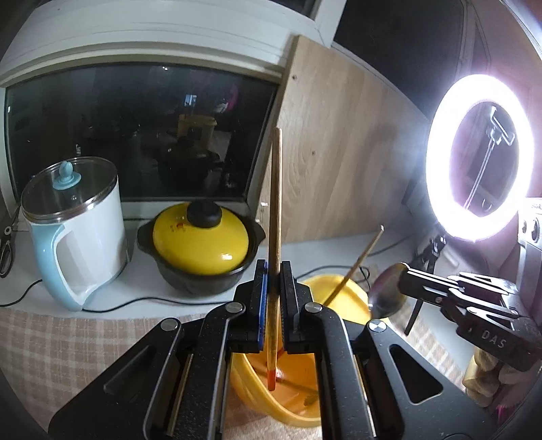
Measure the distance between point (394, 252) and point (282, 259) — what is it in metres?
0.40

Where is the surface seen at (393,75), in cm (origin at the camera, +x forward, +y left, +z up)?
(43.8, -36.2, 41.3)

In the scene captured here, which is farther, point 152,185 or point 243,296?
point 152,185

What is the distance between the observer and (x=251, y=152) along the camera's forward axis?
1.460 ft

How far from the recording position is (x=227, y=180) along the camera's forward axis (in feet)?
1.52

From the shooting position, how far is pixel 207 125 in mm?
370

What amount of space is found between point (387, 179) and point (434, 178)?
350 millimetres

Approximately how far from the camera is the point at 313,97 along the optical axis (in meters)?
0.32

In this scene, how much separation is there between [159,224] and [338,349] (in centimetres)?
27.8

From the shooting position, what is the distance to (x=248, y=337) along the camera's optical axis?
2.53 inches

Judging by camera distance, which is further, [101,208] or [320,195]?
[320,195]

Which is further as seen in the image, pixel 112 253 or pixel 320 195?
pixel 320 195

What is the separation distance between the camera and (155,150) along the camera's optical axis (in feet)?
1.16

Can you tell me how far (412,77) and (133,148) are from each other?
0.82 m

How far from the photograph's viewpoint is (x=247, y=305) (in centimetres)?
8.1

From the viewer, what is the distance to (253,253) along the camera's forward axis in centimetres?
30.7

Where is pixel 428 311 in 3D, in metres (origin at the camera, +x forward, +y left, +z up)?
(0.373, -0.394, -0.245)

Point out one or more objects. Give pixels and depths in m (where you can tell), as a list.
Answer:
- chopstick (275, 237)
- spoon (388, 294): 0.151 m
- yellow-lidded pot (200, 244): 0.254 m
- white kettle (74, 233)
- ring light (440, 152)
- yellow container (352, 288): 0.200 m
